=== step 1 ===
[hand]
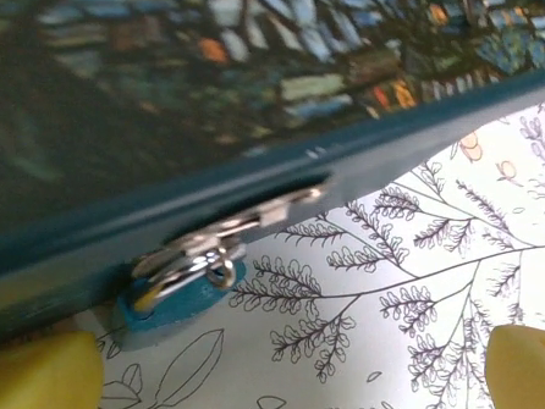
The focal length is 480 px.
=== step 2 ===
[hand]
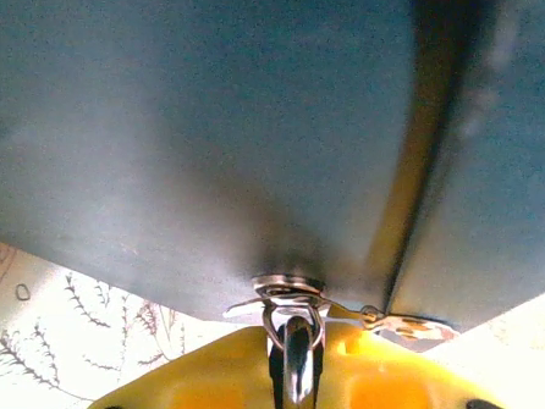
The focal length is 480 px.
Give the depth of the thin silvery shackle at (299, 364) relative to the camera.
75 mm
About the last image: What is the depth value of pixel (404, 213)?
62 mm
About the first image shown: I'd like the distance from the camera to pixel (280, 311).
122 mm
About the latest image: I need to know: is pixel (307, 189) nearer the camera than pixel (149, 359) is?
yes
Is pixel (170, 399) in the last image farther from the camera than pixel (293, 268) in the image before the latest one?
no
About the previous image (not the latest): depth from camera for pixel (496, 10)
73 mm
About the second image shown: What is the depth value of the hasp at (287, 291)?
85 mm
